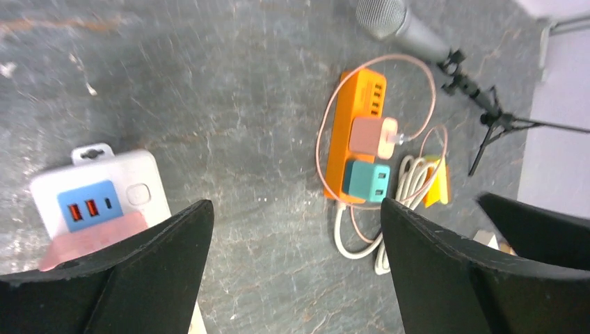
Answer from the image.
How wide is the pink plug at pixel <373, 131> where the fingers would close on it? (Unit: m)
~0.051 m
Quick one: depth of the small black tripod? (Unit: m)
~0.505 m
